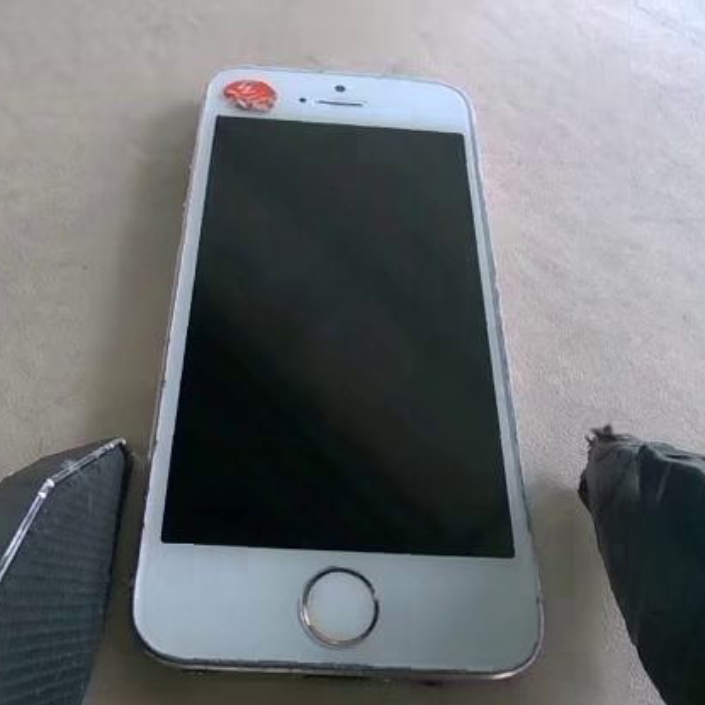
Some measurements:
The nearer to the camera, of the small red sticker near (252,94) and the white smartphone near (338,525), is the white smartphone.
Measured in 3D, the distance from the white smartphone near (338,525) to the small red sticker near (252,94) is 0.093m.
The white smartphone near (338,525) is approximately 0.054m in width.
